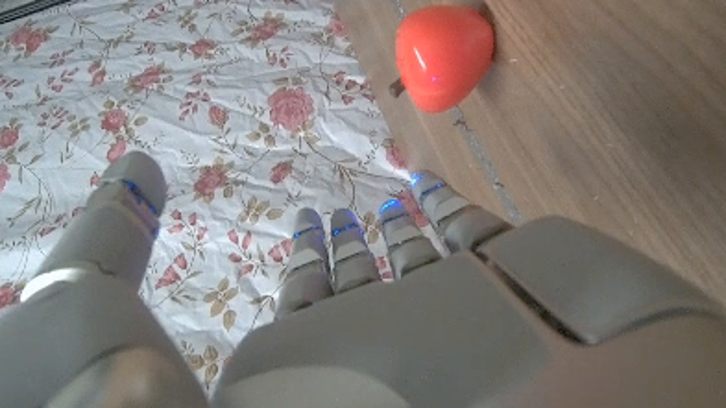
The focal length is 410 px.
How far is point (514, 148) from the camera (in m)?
0.271
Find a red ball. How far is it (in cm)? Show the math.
Location: (444, 52)
Opposite edges: (396, 60), (492, 60)
Apparent size = 492 - 396 = 96 px
Physical size ~ 5.8 cm
Distance = focal length * physical size / apparent size = 410 * 5.8 / 96 = 24.8 cm
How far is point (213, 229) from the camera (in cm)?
63.1
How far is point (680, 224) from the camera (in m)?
0.160
